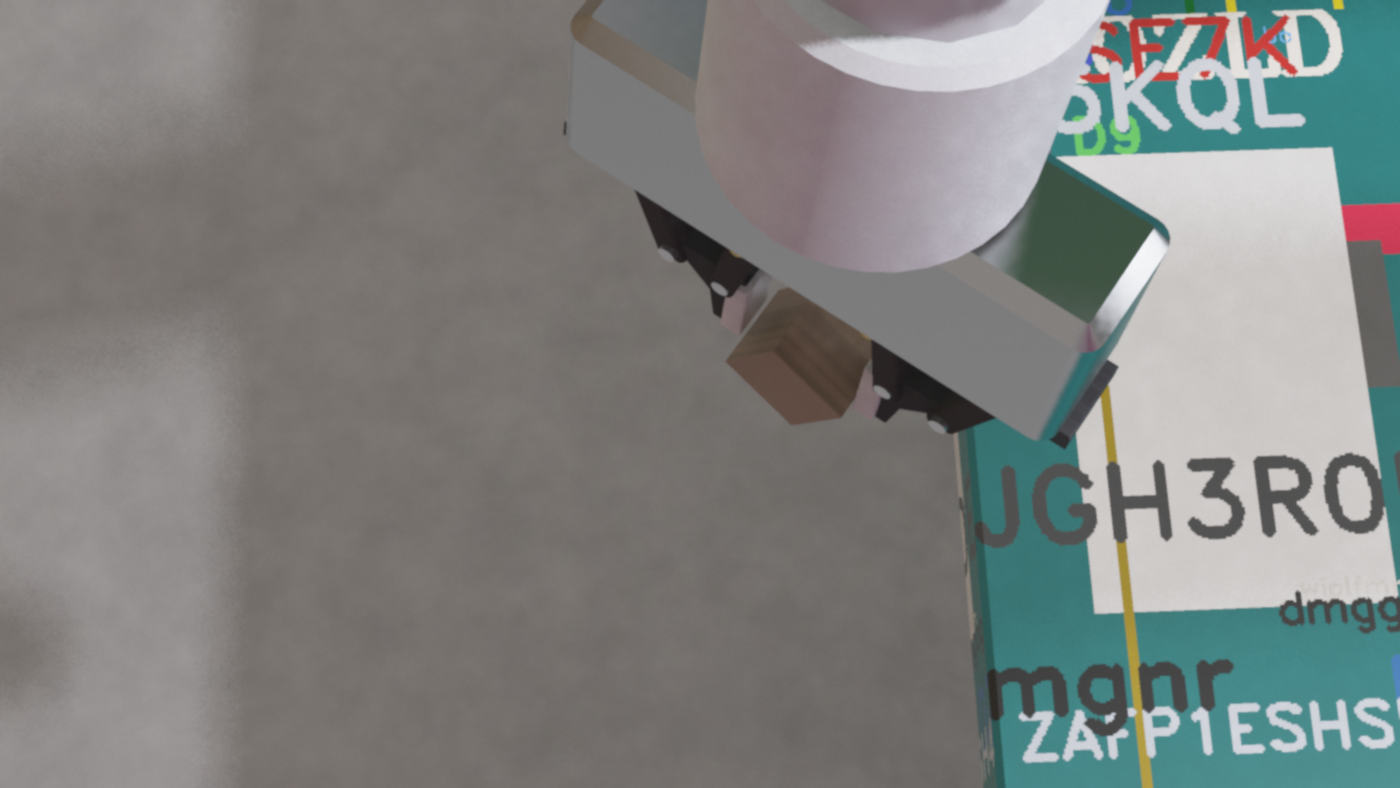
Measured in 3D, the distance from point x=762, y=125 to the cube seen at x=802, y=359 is 142 millimeters.
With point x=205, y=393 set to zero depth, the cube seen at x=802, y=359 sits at -1001 millimeters.
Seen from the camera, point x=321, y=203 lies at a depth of 1638 millimeters.
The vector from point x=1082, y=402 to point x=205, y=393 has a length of 1124 millimeters.
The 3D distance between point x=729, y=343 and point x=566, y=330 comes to 105 millimeters.
